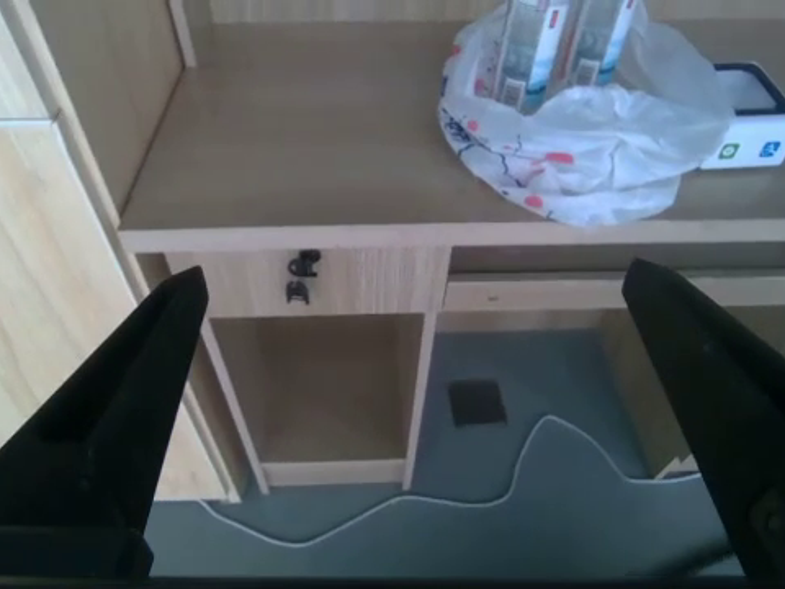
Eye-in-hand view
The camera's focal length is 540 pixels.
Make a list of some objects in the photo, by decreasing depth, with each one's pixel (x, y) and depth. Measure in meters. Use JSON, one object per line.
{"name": "clear plastic bottle", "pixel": [592, 46], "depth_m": 0.552}
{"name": "clear plastic bottle", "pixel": [530, 41], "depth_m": 0.505}
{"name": "white plastic bag", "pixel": [614, 154], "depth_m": 0.487}

